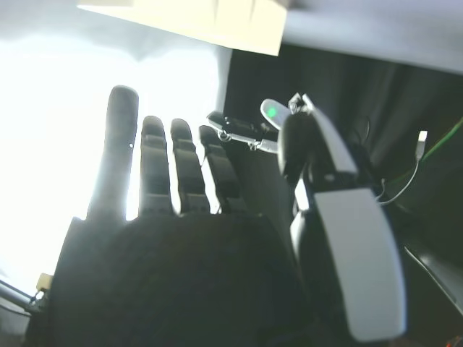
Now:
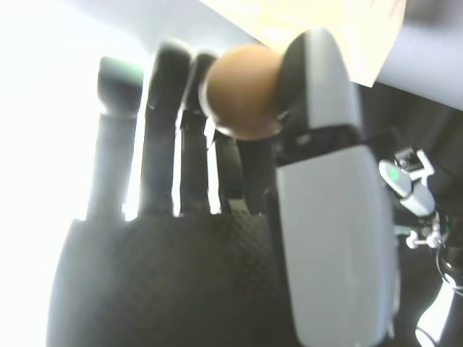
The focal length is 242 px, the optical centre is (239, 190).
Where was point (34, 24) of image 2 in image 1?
[44, 43]
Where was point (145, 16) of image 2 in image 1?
[121, 25]
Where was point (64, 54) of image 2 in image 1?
[67, 62]
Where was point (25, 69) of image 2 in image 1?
[43, 75]
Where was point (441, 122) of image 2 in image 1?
[392, 76]
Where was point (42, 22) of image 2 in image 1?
[49, 41]
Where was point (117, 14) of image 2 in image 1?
[100, 27]
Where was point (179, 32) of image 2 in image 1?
[150, 33]
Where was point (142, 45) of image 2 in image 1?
[122, 48]
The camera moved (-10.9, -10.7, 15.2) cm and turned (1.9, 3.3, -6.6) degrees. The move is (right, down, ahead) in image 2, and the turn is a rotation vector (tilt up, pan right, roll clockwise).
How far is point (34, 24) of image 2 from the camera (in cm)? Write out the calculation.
Same point in image 1: (44, 43)
Lens distortion: too large to triangulate
Depth by eye ≈ 36.4 cm
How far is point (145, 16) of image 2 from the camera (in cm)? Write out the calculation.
Same point in image 1: (121, 25)
Lens distortion: too large to triangulate
Depth by eye ≈ 47.2 cm
